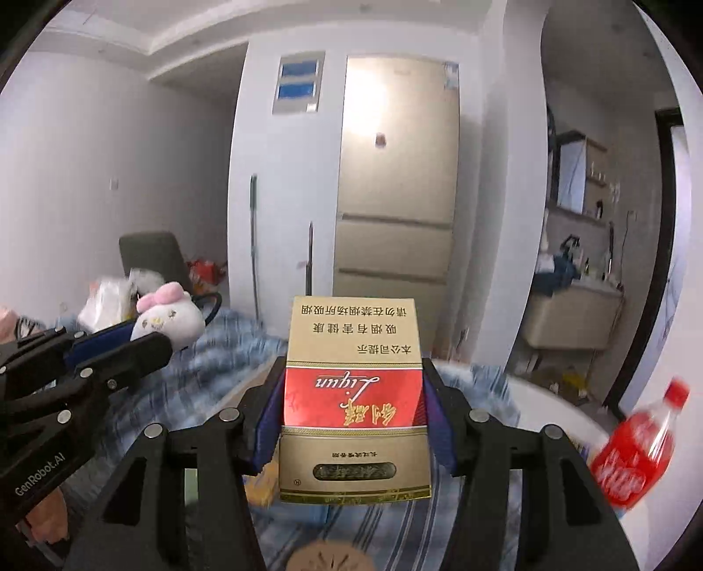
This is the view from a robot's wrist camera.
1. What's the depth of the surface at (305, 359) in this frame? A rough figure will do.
10 centimetres
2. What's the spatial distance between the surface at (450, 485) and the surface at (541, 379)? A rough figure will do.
193 centimetres
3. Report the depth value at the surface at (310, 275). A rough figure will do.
146 centimetres
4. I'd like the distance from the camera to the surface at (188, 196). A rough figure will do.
263 centimetres
